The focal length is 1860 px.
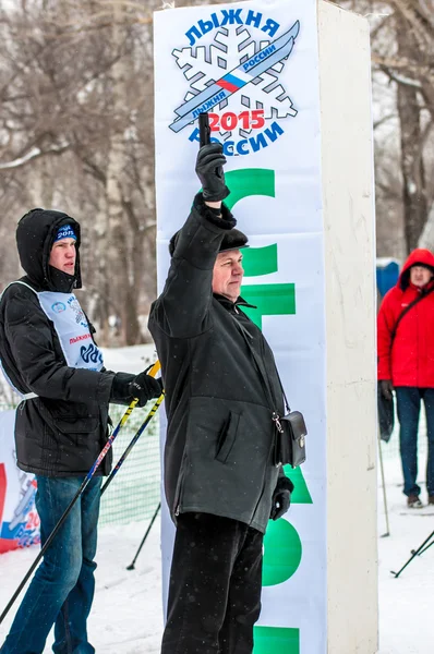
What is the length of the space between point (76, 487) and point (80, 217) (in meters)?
59.4

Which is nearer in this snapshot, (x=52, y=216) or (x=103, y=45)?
(x=52, y=216)

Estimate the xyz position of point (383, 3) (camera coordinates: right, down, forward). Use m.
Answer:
(2.66, -5.18, 29.76)

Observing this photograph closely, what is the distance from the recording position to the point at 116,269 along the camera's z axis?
153 feet

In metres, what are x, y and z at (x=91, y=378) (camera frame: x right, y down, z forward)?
(-0.47, 0.19, 6.97)

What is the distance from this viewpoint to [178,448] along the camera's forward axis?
5872 millimetres

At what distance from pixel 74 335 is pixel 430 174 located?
6830cm

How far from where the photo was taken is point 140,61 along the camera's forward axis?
4753cm

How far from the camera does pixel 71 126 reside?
129 feet

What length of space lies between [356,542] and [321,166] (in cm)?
159

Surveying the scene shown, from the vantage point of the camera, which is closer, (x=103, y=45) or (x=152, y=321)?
(x=152, y=321)

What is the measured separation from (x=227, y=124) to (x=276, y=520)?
1.55 metres

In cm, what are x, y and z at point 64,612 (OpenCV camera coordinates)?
(-61, 115, 747)

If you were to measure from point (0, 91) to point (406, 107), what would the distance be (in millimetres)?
8754

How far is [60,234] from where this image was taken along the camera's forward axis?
24.0ft

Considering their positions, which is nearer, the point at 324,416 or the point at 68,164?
the point at 324,416

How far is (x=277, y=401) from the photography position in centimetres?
617

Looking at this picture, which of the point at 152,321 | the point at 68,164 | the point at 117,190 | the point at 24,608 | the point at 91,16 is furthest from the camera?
the point at 68,164

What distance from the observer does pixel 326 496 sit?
7.15m

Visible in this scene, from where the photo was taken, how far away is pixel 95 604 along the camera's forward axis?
10.1m

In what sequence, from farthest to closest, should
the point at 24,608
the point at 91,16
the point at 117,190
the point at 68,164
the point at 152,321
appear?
the point at 68,164
the point at 117,190
the point at 91,16
the point at 24,608
the point at 152,321

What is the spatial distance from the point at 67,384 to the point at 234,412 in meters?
1.27

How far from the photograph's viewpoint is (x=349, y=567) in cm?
745
